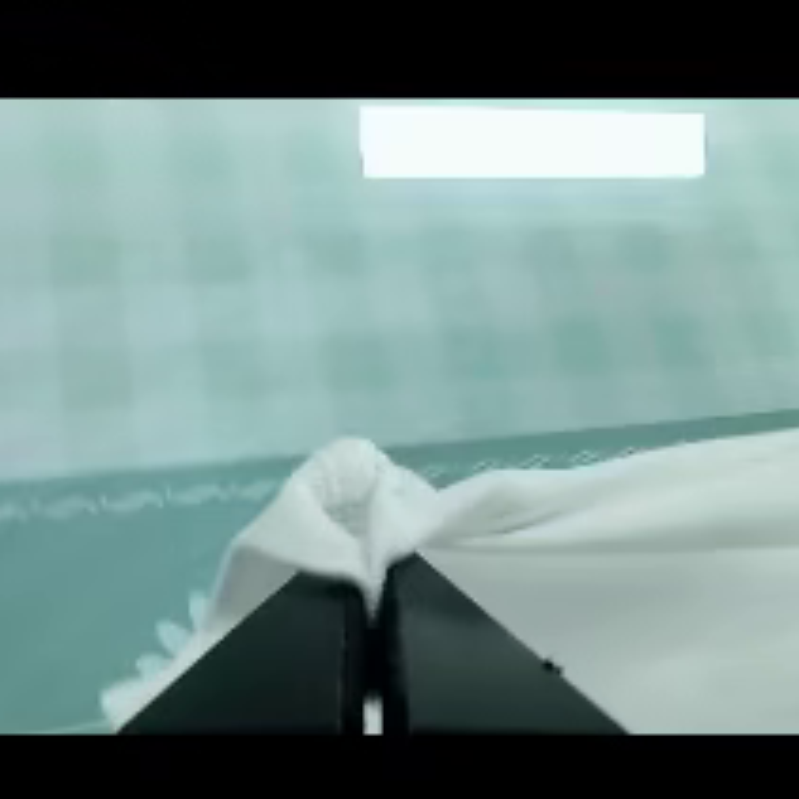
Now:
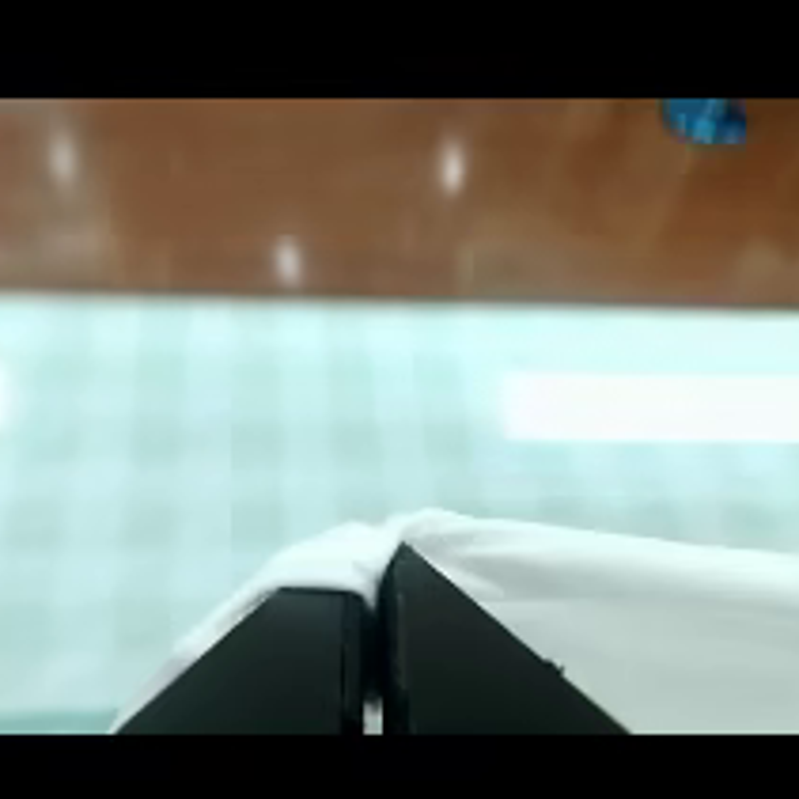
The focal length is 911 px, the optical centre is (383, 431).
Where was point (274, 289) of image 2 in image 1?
out of view
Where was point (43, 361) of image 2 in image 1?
out of view
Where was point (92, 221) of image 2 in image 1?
out of view
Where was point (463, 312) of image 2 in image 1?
out of view
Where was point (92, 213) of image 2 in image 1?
out of view
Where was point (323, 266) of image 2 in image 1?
out of view
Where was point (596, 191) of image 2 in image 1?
out of view
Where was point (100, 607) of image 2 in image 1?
out of view
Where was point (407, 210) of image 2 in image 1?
out of view
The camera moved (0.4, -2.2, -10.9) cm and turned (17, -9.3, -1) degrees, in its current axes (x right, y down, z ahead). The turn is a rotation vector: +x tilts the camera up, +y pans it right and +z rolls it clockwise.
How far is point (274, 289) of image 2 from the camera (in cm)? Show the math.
In image 1: out of view, so can't triangulate
Depth by eye: about 78.4 cm
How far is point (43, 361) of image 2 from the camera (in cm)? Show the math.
In image 1: out of view, so can't triangulate
Depth by eye: about 71.6 cm
